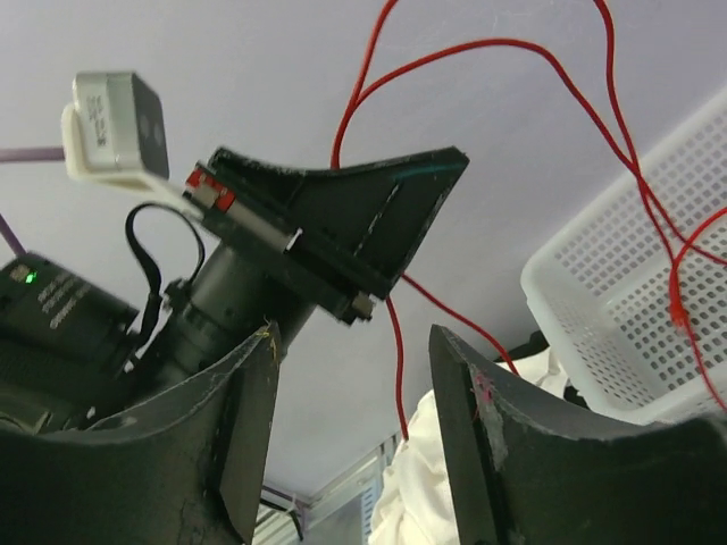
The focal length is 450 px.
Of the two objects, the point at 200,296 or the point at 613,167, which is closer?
the point at 200,296

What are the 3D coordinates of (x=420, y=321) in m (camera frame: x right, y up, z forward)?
(0.082, -0.067, 0.614)

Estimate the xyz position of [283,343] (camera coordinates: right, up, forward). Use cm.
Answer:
(-3.7, -3.3, 21.2)

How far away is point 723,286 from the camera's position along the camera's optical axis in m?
0.441

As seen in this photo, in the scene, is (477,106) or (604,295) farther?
(604,295)

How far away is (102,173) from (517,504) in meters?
0.187

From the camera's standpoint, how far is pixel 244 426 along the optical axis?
0.336ft

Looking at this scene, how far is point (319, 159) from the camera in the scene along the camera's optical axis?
0.492m

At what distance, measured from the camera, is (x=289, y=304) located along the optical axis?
0.201m

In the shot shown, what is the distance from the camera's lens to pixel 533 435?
63mm

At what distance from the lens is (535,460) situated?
6.2cm

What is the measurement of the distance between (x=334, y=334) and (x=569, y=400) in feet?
1.011

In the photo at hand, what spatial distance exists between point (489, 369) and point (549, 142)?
45.2 centimetres

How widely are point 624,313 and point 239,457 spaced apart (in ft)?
1.759

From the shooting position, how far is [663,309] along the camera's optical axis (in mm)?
477

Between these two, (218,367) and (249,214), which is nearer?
(218,367)

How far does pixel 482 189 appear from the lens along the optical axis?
0.512 m

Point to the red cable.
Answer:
(399, 353)
